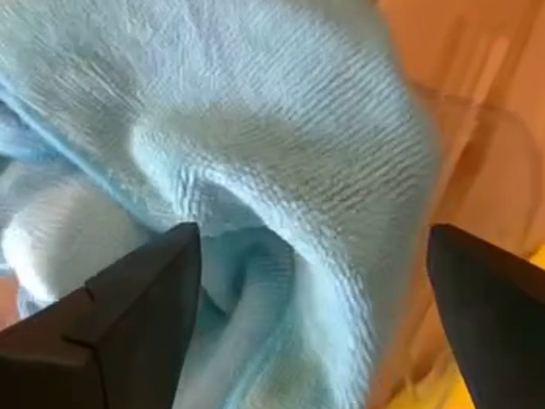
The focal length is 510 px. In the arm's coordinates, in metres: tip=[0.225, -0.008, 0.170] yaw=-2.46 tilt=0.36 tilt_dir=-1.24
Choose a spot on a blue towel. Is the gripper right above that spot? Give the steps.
Blue towel: pixel (180, 89)
Going straight down, the gripper lands at: (283, 218)
Error right in the picture ≈ -0.035 m
Error up in the picture ≈ 0.046 m
Picture right, in the arm's axes = (cos(yaw), sin(yaw)) = (cos(-2.46), sin(-2.46)) = (-0.777, -0.630)
Picture up, in the arm's axes = (-sin(yaw), cos(yaw)) = (0.630, -0.777)
Move = error right × picture right + error up × picture up = -0.035 × (-0.777, -0.630) + 0.046 × (0.630, -0.777) = (0.056, -0.014) m
Goal = tip + move = (0.225, -0.008) + (0.056, -0.014) = (0.281, -0.022) m
Length of the move = √(0.056² + (-0.014)²) = 0.058 m
Lined up (within 0.02 m)? 0.058 ≥ 0.02, so no
